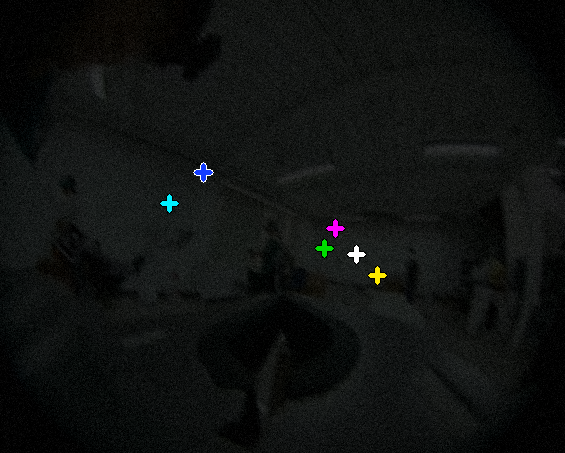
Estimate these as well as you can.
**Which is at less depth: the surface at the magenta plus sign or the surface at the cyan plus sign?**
The surface at the cyan plus sign

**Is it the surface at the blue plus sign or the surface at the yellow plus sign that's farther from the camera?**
The surface at the yellow plus sign

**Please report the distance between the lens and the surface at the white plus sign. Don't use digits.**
Five hundred one centimetres

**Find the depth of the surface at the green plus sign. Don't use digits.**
Five hundred seventy-five centimetres

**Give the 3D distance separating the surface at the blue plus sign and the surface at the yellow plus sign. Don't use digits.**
Six hundred fifty-three centimetres

